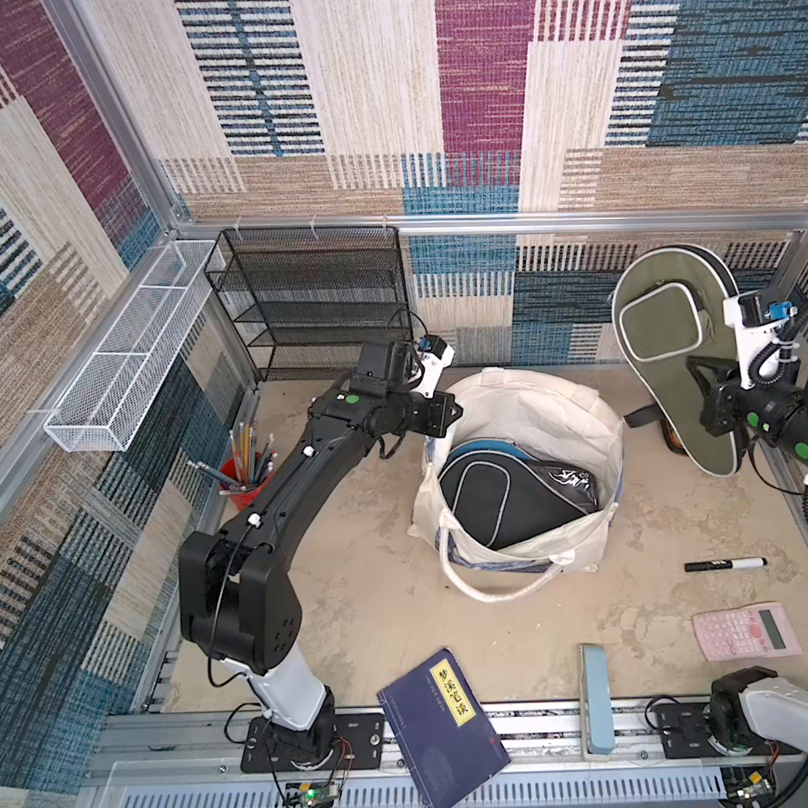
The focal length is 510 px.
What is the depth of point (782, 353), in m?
0.483
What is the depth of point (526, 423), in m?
0.926
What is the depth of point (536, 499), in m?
0.874
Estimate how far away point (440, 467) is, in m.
0.812
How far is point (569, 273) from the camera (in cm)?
107.8
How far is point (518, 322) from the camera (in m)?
1.172
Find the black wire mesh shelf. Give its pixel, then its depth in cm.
(332, 295), 111.7 cm
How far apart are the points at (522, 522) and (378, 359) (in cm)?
37.4
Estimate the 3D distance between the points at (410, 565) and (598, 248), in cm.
72.0
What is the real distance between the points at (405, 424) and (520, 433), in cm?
30.2
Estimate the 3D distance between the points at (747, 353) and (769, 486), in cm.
13.6
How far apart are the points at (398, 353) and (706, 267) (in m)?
0.378
